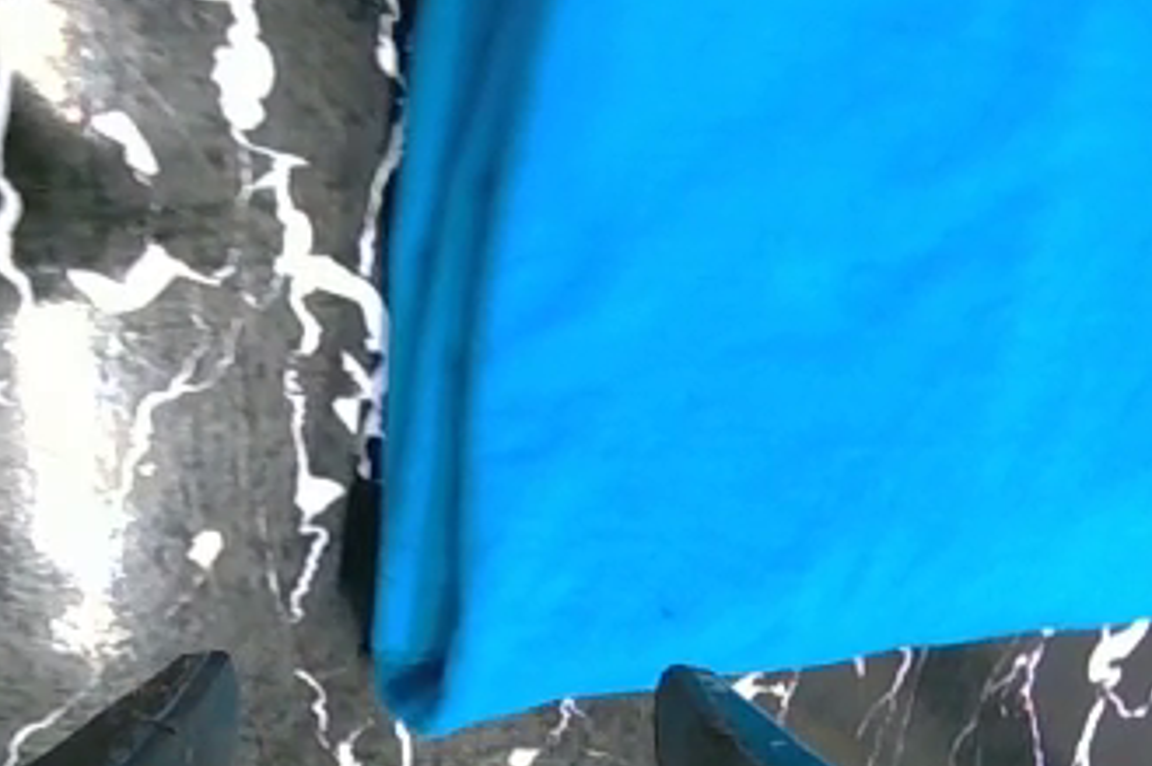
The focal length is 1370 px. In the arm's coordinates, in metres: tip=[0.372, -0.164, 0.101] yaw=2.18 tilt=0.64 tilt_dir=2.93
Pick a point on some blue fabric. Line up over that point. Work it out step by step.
Blue fabric: pixel (975, 92)
Where the gripper would land: (191, 426)
Offset right in the image ≈ 0.128 m
Offset up in the image ≈ 0.049 m
Image right, in the arm's axes = (cos(yaw), sin(yaw)) = (cos(2.18), sin(2.18)) = (-0.572, 0.820)
Image up, in the arm's axes = (-sin(yaw), cos(yaw)) = (-0.820, -0.572)
Move = offset right × image right + offset up × image up = 0.128 × (-0.572, 0.820) + 0.049 × (-0.820, -0.572) = (-0.113, 0.077) m
Goal = tip + move = (0.372, -0.164) + (-0.113, 0.077) = (0.259, -0.087) m
Distance to move = √((-0.113)² + 0.077²) = 0.137 m
Already lined up (within 0.02 m)? 0.137 ≥ 0.02, so no
